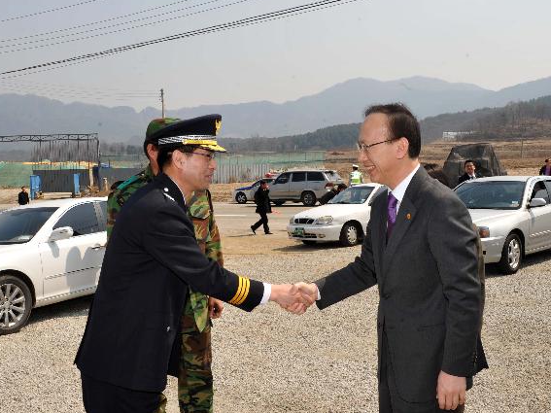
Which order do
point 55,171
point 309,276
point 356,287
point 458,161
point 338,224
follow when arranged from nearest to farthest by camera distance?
1. point 356,287
2. point 309,276
3. point 338,224
4. point 458,161
5. point 55,171

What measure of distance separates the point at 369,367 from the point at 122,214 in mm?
3763

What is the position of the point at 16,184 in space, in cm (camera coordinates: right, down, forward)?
(-2908, -250, 6963)

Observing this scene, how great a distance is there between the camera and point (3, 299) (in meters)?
7.52

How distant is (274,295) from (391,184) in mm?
884

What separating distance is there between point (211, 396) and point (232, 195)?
34940 mm

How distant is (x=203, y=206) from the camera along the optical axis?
4.27 metres

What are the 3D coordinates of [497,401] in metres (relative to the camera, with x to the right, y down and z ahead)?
(1.74, 1.54, 4.92)

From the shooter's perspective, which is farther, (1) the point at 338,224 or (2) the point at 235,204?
(2) the point at 235,204

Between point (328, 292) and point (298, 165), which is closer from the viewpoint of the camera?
point (328, 292)

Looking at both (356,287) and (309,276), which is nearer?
(356,287)

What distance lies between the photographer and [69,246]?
835 centimetres

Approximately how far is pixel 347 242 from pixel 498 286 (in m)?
5.64

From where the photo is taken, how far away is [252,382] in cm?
554

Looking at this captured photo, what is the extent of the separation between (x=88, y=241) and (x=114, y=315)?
20.5ft

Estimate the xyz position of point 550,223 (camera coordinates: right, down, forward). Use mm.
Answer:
(4960, 318, 11365)

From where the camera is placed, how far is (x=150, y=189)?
9.24 ft

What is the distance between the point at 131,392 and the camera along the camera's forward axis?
2.64 meters

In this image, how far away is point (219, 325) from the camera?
769cm

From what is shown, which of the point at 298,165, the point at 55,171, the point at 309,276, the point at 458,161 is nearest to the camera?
the point at 309,276

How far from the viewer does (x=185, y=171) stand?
120 inches

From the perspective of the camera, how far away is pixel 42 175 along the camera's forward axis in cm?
5925

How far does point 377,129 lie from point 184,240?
3.22ft
